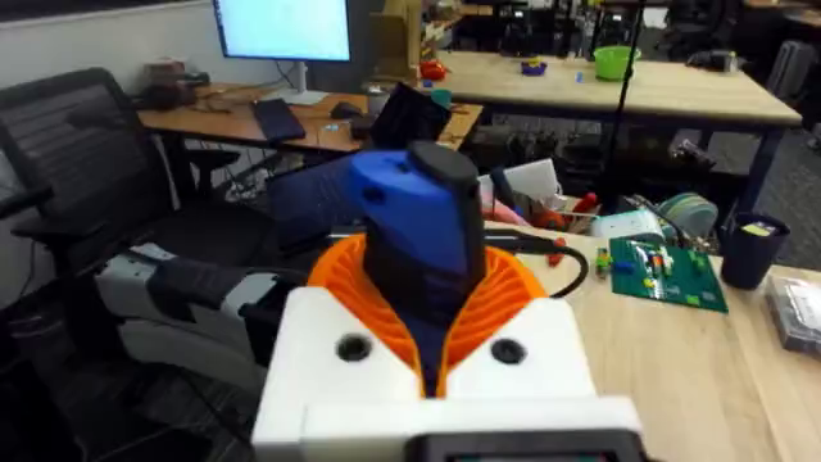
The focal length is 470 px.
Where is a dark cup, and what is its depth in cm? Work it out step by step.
Position in the image: (752, 250)
Edges: (732, 285), (767, 216)
Span in the image = √((767 - 732)² + (285 - 216)²) = 77 px
Actual span ≈ 12.1 cm
Depth = focal length · actual span / span in the image = 470 · 12.1 / 77 = 73.9 cm
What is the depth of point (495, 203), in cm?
110.6
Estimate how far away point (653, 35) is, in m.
6.261
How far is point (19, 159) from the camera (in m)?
1.404
